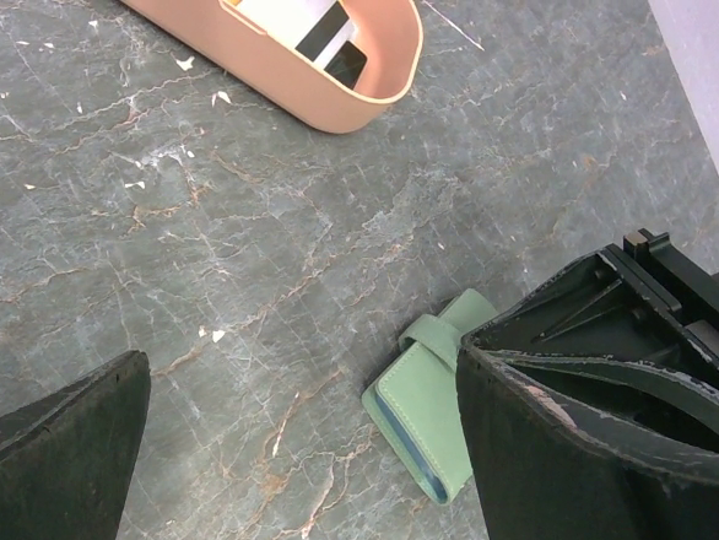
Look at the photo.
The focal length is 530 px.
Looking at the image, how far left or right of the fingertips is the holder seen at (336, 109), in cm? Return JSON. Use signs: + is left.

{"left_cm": -1.9}

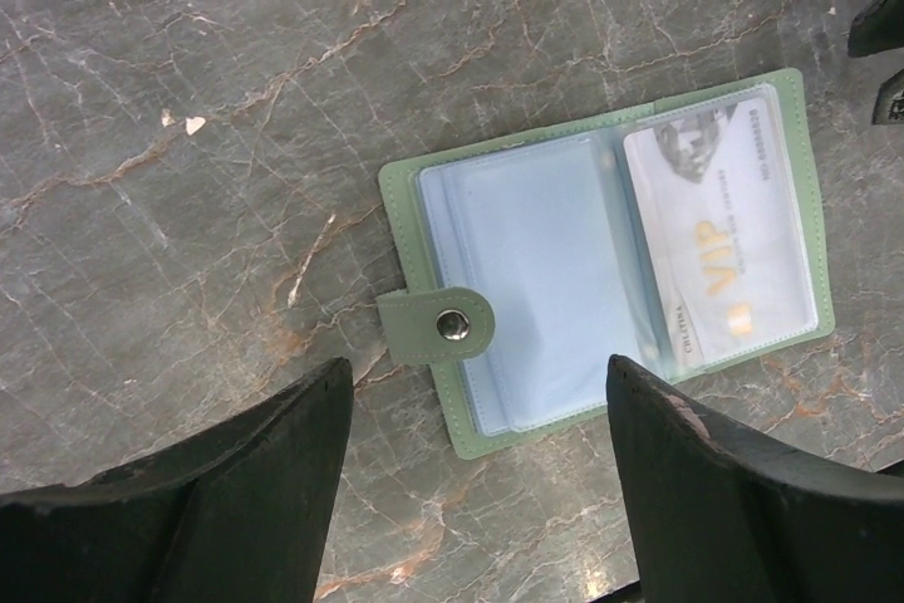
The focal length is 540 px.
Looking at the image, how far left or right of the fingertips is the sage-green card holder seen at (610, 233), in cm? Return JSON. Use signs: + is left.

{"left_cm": -4.6}

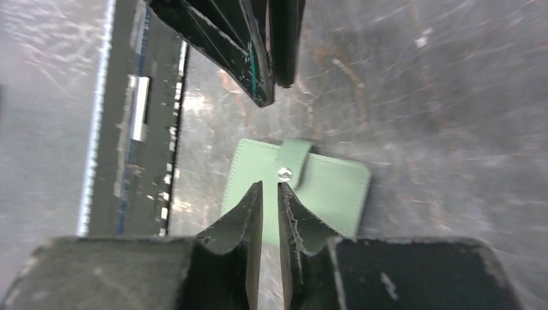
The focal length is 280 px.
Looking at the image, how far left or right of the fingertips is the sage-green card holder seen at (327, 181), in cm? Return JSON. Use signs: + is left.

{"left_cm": -4.0}

